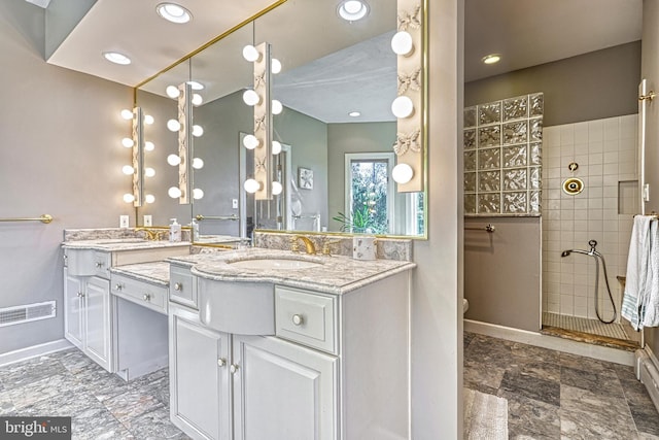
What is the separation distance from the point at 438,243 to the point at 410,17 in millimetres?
994

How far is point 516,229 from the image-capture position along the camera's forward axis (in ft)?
8.93

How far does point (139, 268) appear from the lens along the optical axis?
6.72 feet

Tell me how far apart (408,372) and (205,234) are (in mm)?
1755

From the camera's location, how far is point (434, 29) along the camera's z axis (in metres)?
1.35

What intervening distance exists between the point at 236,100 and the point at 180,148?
0.72 metres

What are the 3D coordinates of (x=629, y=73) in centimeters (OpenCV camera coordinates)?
(243, -118, 258)

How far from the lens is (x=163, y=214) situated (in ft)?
9.12

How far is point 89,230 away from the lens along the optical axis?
273 cm

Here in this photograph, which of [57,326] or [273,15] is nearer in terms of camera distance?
[273,15]

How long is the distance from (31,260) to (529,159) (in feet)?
13.2

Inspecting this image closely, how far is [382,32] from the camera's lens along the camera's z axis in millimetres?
1520

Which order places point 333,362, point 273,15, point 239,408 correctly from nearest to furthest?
1. point 333,362
2. point 239,408
3. point 273,15

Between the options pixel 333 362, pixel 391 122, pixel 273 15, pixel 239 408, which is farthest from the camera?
pixel 273 15

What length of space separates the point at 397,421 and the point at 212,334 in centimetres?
85

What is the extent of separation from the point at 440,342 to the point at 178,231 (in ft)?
6.82

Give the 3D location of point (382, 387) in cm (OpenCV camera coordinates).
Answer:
(20, 63, 120)

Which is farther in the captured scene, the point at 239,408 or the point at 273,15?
the point at 273,15

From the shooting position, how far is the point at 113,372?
6.73ft

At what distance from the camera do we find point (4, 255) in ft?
7.70

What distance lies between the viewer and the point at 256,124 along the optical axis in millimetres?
1986

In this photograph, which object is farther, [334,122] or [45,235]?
[45,235]

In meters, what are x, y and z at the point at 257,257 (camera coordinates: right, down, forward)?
(-0.37, 0.19, 1.64)
